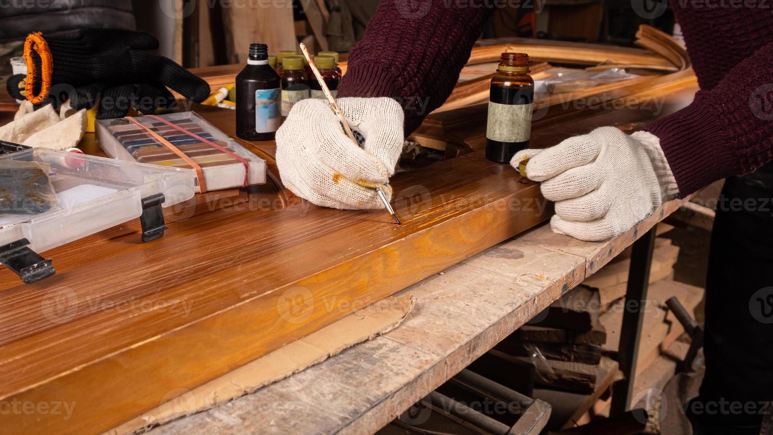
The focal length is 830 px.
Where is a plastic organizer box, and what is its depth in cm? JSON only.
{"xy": [191, 146], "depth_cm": 85.8}
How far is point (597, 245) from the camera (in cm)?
83.5
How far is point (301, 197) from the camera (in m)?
0.797
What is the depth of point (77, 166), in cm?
76.6
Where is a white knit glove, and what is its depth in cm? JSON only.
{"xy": [601, 181], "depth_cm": 80.0}
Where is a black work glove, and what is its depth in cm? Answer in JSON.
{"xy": [113, 73], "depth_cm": 99.4}
